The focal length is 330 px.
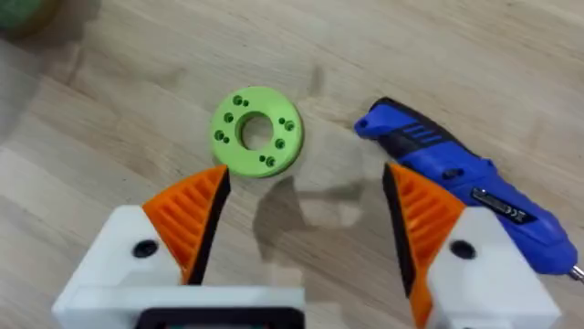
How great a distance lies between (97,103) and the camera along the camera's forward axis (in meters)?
0.366

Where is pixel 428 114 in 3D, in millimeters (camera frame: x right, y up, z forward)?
(126, 43, 319)

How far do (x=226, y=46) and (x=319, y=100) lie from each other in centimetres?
11.7

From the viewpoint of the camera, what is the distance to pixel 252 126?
1.106ft

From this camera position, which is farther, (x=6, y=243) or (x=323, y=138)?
(x=6, y=243)

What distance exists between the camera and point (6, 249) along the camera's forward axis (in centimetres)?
36.2

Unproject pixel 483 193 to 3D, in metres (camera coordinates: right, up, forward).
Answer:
(0.150, -0.027, 0.267)

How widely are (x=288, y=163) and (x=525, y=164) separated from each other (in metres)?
0.216

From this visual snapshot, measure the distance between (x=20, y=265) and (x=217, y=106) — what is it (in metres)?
0.274

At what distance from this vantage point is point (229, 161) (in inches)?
12.51

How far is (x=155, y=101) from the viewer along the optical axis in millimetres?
357

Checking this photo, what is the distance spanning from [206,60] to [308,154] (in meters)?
0.149

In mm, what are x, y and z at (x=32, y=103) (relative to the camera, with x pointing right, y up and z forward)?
(-299, 63, 377)

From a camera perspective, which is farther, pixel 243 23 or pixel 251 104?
pixel 243 23

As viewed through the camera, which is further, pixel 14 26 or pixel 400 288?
pixel 14 26

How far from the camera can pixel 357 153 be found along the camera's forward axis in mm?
324

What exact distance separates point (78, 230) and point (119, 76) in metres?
0.171

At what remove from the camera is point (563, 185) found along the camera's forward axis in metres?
0.297

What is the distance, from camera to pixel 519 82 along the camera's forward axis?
311 millimetres

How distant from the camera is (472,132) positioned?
31.2cm

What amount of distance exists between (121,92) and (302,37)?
205 millimetres
